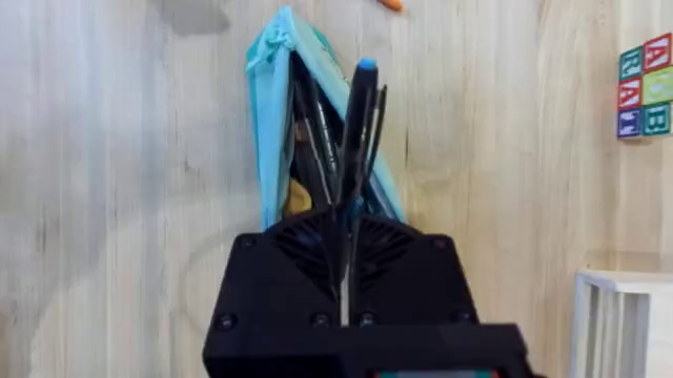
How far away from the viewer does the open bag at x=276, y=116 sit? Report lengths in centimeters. 27.7 cm
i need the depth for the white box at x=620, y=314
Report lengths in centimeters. 35.8 cm
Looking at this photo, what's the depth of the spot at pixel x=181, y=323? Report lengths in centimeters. 36.2 cm
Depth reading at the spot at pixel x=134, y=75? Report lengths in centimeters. 35.5 cm
